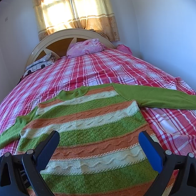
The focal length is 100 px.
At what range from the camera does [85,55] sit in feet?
4.18

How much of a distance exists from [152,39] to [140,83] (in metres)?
1.62

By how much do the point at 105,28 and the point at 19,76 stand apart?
214.9cm

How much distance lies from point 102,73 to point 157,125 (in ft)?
1.37

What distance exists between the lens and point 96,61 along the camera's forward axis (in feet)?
2.72

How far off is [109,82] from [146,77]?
0.20 m

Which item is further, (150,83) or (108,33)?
(108,33)

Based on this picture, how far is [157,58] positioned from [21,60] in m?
2.79

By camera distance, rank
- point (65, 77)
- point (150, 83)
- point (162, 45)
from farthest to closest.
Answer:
1. point (162, 45)
2. point (65, 77)
3. point (150, 83)

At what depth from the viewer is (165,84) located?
365 mm

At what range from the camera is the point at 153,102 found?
260 mm

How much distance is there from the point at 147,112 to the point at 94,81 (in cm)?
31.1

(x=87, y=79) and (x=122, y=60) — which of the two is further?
(x=122, y=60)

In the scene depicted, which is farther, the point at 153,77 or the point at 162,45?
the point at 162,45

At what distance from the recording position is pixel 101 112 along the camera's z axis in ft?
0.89

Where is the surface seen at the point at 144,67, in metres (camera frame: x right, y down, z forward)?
(0.321, -0.216, 0.576)

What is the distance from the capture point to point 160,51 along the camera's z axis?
1261mm

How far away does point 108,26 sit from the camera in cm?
144.6

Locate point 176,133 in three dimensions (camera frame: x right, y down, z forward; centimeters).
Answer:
(19.5, 8.4, 16.3)

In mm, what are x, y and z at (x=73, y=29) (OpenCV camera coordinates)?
(-448, -1281, 1411)

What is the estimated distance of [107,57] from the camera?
93.5cm

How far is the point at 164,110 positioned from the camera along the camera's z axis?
0.791 feet

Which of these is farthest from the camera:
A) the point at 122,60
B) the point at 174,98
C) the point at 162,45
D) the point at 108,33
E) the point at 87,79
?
the point at 108,33
